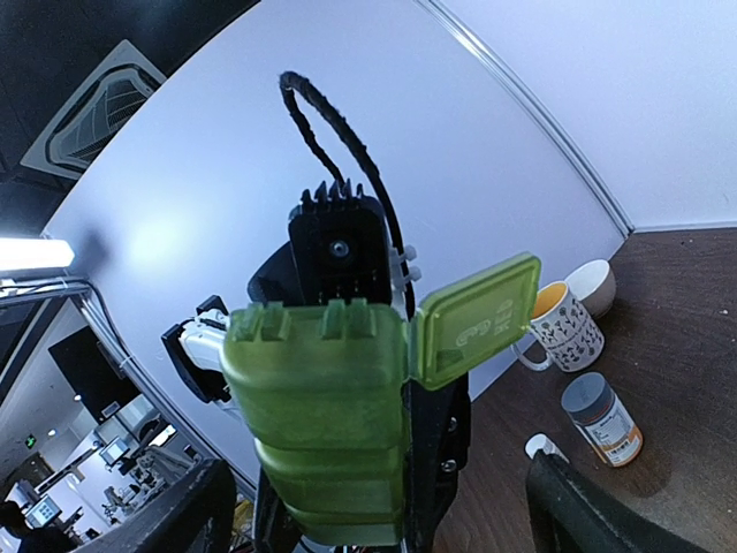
**How far from the camera would you say the patterned mug at column 561, row 328 is?**
50.7 centimeters

**Estimate how far from the lens the white bowl at column 595, row 285 is.**
58.0 centimeters

**Is pixel column 293, row 516 located more distant from the camera compared to pixel column 600, row 135? (Y/N)**
N

**Find the distance between pixel column 256, row 381 and the camera.**
7.1 centimeters

**How far away from the viewer does pixel column 446, row 179 sit?**
75.0 centimeters

**How far off is pixel column 457, row 357 from whoever took this picture?**
9.5 centimeters

